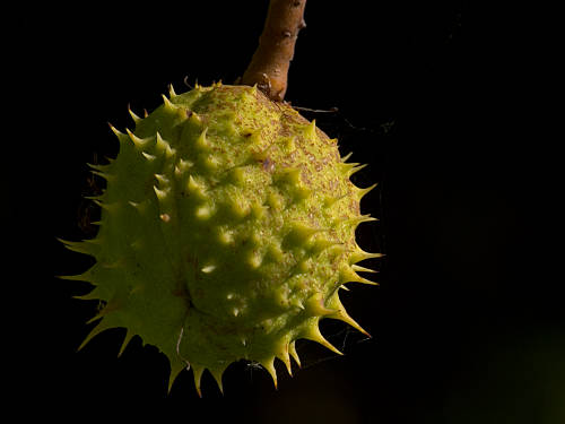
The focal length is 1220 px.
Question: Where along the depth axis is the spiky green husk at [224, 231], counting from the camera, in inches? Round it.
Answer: The spiky green husk at [224, 231] sits about 8 in away.

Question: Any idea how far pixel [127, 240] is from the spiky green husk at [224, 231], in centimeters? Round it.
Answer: The distance is about 2 cm.

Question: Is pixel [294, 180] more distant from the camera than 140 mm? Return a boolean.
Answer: True

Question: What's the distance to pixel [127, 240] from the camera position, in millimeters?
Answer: The depth is 217 mm.

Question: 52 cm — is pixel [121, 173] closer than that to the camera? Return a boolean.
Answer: True

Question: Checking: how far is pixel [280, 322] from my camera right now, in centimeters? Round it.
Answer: Close to 22 cm.

